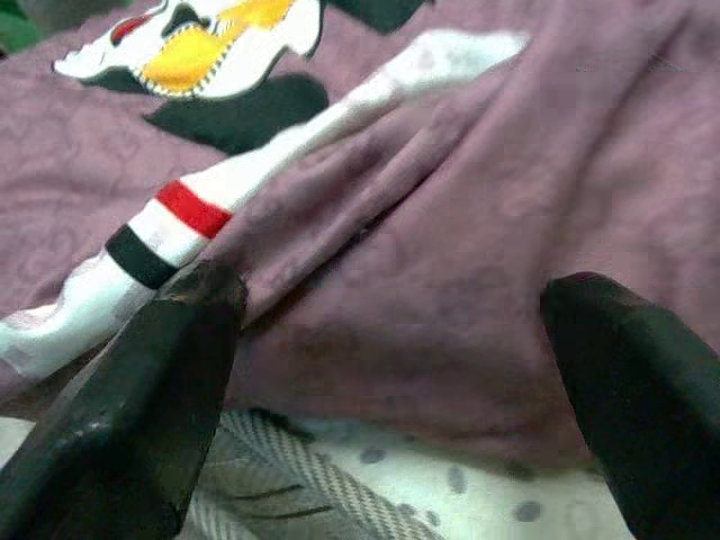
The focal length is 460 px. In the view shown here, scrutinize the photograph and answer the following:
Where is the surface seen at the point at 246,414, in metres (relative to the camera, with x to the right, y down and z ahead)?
(-0.037, 0.049, 0.153)

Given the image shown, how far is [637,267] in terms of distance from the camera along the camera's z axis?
0.340 ft

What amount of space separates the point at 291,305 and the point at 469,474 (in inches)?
3.10

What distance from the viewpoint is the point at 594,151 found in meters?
0.105

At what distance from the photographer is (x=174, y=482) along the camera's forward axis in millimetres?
66

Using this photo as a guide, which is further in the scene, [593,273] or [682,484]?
[593,273]

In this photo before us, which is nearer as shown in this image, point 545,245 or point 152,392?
point 152,392

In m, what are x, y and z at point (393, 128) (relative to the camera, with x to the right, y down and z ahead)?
(0.007, -0.030, 0.098)

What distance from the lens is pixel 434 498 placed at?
5.44 inches

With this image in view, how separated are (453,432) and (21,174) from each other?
0.163 meters

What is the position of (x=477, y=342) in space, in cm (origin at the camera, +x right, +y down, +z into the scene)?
(2.7, 1.7, 10.4)

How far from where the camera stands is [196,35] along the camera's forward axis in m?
0.291

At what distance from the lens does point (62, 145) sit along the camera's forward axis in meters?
0.170

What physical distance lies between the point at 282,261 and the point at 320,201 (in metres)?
0.016

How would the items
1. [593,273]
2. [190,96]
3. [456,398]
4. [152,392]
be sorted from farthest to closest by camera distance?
[190,96] > [456,398] > [593,273] > [152,392]

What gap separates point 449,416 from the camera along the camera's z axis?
11.6 cm

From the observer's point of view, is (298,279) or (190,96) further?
(190,96)

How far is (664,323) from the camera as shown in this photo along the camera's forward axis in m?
0.070

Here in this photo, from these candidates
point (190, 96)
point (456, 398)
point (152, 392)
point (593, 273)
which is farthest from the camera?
point (190, 96)

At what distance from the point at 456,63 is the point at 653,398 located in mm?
81

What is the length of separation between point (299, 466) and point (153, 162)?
119mm

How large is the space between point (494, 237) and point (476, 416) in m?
0.047

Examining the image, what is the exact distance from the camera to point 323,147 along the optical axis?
0.104 meters
